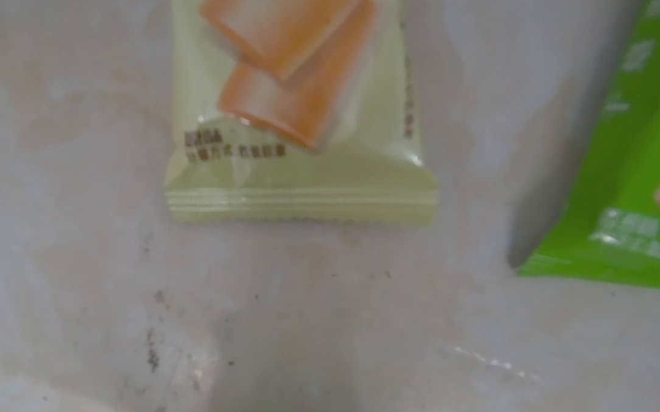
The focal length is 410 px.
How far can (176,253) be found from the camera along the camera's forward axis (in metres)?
0.089

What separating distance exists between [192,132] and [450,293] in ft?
0.209

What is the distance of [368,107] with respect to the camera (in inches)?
3.04

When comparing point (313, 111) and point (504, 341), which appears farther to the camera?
point (504, 341)

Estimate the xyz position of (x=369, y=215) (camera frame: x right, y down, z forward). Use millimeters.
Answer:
(7, 2, 84)

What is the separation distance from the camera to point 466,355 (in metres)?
0.097

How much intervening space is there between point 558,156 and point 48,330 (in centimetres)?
12.1

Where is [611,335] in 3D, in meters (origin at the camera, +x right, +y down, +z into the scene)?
(0.060, 0.027, 0.098)

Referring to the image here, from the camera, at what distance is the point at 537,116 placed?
3.54 inches

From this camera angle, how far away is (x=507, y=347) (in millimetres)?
97

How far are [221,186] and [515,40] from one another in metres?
0.061

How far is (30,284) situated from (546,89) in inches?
4.71

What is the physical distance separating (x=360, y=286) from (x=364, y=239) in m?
0.010

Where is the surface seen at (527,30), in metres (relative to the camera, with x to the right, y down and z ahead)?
(0.035, -0.030, 0.088)

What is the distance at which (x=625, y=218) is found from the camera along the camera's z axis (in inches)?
3.28

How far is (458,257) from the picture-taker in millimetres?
93

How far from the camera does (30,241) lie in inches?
3.41

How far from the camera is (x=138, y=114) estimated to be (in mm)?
85

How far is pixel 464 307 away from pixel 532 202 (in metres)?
0.024
